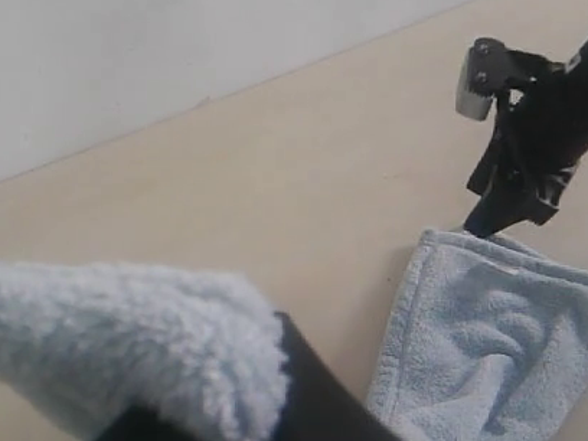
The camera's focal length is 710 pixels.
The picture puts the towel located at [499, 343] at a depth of 61 cm.
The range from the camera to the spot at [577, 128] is 54 cm.
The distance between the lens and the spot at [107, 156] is 81 cm.
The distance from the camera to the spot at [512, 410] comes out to 57 cm.
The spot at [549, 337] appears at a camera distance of 62 cm.
